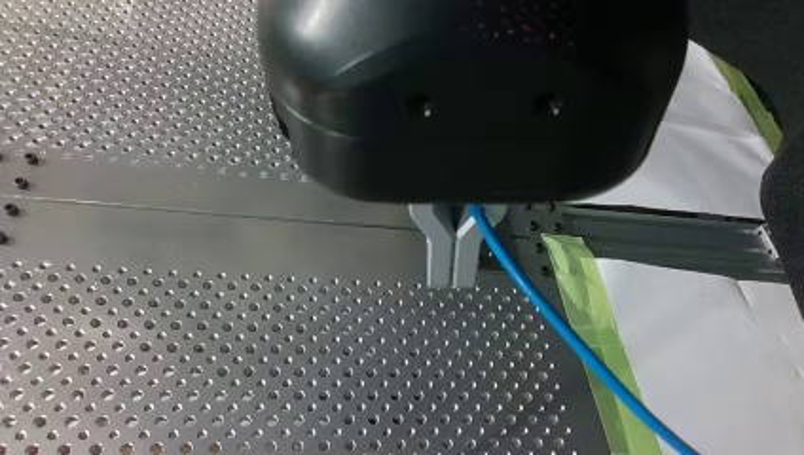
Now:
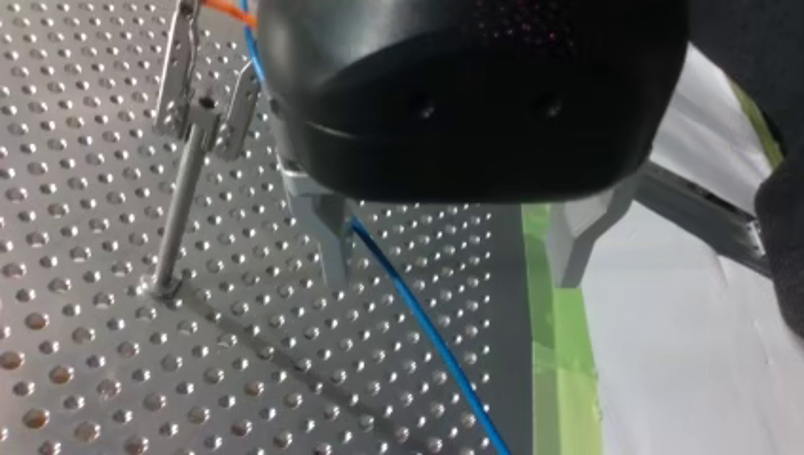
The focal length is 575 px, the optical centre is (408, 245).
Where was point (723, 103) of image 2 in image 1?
[712, 86]
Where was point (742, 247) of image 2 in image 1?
[755, 255]
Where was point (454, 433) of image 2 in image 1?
out of view
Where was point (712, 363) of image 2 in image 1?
[750, 398]
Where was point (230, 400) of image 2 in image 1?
out of view
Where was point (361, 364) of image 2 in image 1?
out of view
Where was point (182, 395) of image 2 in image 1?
out of view
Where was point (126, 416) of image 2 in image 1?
out of view
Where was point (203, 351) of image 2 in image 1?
out of view
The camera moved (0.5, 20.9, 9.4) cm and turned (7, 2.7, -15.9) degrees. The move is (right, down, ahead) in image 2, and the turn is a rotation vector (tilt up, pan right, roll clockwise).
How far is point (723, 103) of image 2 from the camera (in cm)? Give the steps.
In image 1: (712, 86)
Lens distortion: small
Corrected for the turn = (712, 86) rotated by (-7, -2.7, 15.9) degrees = (695, 243)
Parallax in y = 243 - 103 = 140 px
Pixels from centre = 243 - 245 = -2 px
Depth = (focal length · move down - pixels from centre · move ahead) / parallax = (575 · 20.9 - (-2) · 9.4) / 140 = (12017.5 - (-18.8)) / 140 = 12036.3 / 140 = 86.0 cm
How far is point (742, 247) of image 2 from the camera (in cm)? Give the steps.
In image 1: (755, 255)
Lens distortion: small
Corrected for the turn = (755, 255) rotated by (-7, -2.7, 15.9) degrees = (700, 415)
Parallax in y = 415 - 247 = 168 px
Pixels from centre = 415 - 245 = 170 px
Depth = (focal length · move down - pixels from centre · move ahead) / parallax = (575 · 20.9 - 170 · 9.4) / 168 = (12017.5 - 1598) / 168 = 10419.5 / 168 = 62.0 cm
